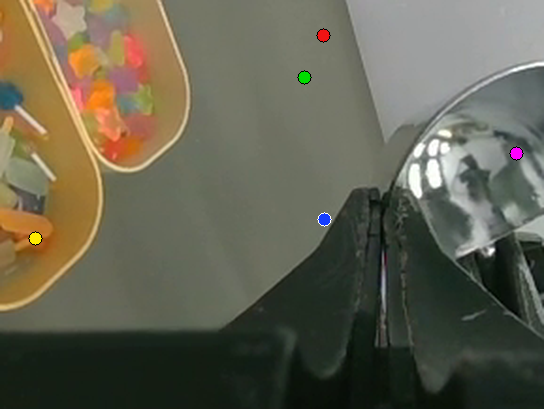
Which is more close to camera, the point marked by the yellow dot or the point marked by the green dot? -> the point marked by the yellow dot
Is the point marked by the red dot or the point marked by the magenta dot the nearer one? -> the point marked by the magenta dot
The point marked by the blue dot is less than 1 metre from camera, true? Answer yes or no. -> yes
